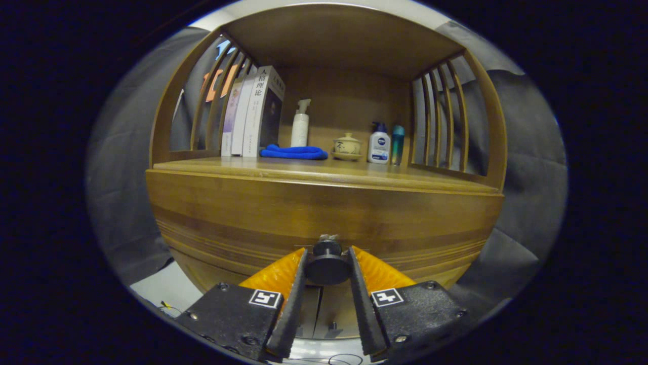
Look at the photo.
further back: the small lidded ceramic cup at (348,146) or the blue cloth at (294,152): the small lidded ceramic cup
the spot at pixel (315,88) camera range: 474 mm
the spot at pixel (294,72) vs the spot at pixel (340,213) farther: the spot at pixel (294,72)
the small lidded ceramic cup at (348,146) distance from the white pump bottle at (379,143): 109 mm
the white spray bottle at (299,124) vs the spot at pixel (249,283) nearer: the spot at pixel (249,283)
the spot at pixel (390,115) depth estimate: 504 mm
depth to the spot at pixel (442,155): 338 mm
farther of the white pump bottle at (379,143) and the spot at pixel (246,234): the white pump bottle at (379,143)
